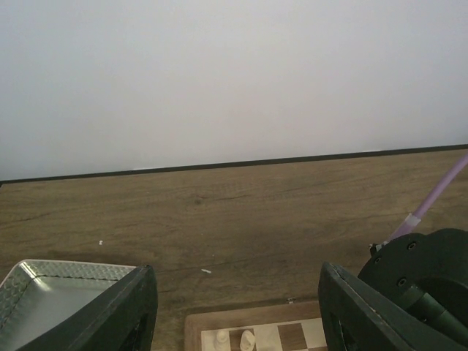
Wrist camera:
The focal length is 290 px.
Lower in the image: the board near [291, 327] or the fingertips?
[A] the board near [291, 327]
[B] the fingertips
A
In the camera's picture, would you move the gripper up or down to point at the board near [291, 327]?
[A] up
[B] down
B
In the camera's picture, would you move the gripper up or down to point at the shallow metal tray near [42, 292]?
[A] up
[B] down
B
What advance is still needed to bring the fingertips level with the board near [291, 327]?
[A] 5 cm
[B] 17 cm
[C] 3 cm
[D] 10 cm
B
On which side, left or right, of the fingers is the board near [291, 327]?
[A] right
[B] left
A
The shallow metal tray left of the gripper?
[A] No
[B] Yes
B
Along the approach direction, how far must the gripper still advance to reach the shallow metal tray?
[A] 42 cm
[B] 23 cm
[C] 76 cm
B
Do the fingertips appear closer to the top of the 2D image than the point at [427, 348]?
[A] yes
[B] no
A
